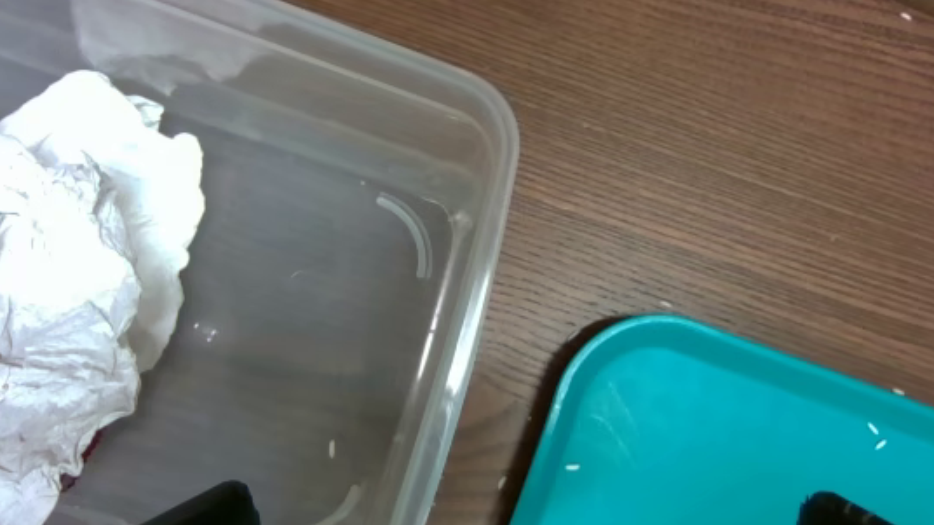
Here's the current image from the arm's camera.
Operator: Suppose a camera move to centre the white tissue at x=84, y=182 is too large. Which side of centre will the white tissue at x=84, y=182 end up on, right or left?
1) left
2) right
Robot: 2
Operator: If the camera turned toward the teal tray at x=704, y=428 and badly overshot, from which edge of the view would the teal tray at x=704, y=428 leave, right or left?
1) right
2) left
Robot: 2
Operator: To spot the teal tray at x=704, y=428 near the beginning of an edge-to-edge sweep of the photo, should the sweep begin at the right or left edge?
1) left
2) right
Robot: 2
